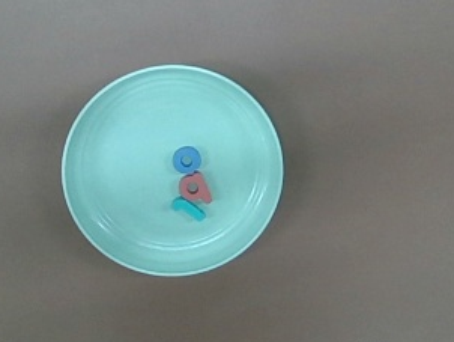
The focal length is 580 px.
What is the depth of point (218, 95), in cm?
52.9
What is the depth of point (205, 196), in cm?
55.1
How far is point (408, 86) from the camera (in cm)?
55.3
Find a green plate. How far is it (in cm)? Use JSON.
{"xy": [121, 178], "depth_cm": 54.2}
